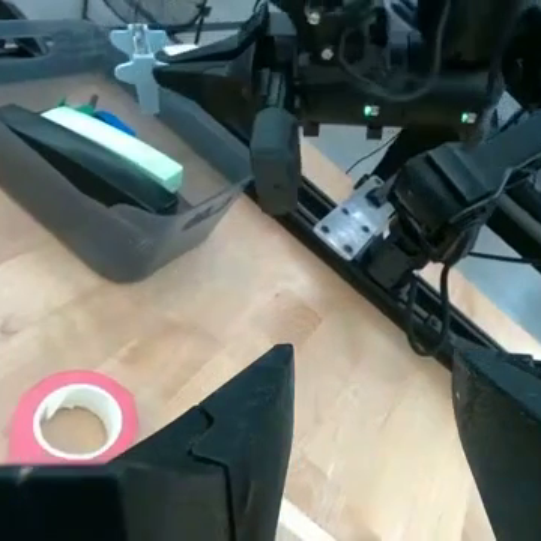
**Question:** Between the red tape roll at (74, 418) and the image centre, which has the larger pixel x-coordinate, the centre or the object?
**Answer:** the centre

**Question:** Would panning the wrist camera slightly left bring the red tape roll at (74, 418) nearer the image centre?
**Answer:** yes

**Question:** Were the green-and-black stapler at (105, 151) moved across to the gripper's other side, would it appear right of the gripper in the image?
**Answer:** yes

